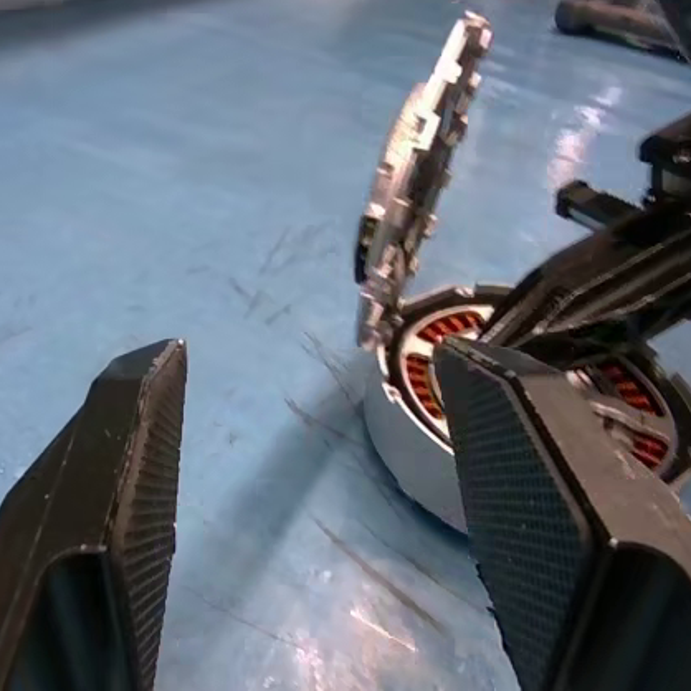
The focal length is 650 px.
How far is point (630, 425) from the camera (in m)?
0.182
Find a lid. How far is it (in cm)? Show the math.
Pixel: (412, 171)
Opposite edges: (357, 336), (466, 14)
Apparent size = sqrt((466 - 357)^2 + (336 - 14)^2) = 340 px
Physical size ≈ 8.0 cm
Depth = focal length * physical size / apparent size = 650 * 8.0 / 340 = 15.3 cm
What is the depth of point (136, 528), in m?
0.070
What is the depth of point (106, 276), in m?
0.259
